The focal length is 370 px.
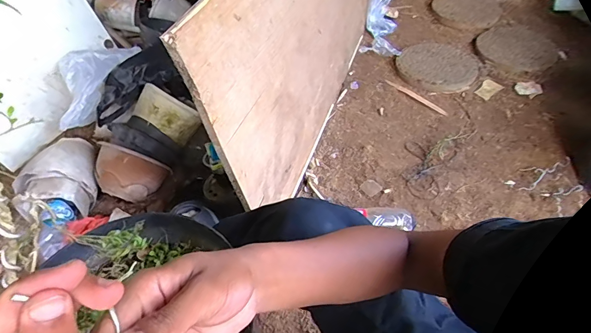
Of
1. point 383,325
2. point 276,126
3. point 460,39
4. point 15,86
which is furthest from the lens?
point 460,39

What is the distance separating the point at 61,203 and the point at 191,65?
694 mm

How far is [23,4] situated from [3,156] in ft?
1.540

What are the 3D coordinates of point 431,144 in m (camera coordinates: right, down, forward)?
(0.424, -0.068, 1.146)

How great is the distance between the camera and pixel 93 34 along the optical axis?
52.12 inches

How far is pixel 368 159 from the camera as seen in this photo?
3.786 feet

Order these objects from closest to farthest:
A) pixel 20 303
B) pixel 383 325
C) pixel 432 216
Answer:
pixel 20 303
pixel 383 325
pixel 432 216

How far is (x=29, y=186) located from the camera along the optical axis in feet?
3.210

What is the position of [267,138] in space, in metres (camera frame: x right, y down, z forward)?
(-0.066, -0.064, 0.858)

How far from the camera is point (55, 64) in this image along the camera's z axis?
123.2 cm

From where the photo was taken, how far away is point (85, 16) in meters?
1.293

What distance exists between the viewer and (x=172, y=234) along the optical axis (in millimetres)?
470

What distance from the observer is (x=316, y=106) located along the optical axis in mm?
1140

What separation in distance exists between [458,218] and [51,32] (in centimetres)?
138.4

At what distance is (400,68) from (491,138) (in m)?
0.414

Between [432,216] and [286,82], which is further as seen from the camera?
[432,216]

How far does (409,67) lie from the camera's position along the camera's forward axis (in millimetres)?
1354

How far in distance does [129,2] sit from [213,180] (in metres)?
1.046

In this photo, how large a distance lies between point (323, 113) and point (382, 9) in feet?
2.431

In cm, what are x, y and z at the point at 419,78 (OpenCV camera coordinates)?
(43.8, -30.9, 130.3)

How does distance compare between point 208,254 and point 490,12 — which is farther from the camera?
point 490,12

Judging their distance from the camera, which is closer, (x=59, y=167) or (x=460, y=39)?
(x=59, y=167)

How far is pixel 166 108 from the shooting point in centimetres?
106.3
